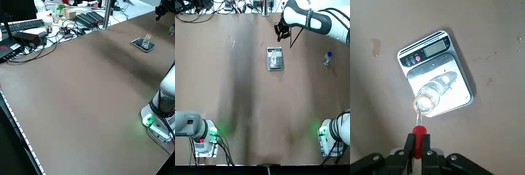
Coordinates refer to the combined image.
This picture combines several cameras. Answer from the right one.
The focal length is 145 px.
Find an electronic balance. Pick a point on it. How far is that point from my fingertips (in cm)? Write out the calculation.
Where the fingertips would meet: pixel (419, 140), depth ≈ 15.6 cm
Electronic balance: pixel (436, 48), depth ≈ 36.5 cm
Forward = object depth - fingertip depth = 36.5 - 15.6 = 20.9 cm
Right of the fingertips ≈ 3.1 cm
Down from the fingertips ≈ -15.9 cm
Straight-line distance = √(forward² + right² + down²) = √(20.9² + 3.1² + (-15.9)²) = 26.4 cm
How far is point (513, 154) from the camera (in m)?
0.42
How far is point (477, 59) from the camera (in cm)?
37.1
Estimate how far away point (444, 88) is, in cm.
37.6
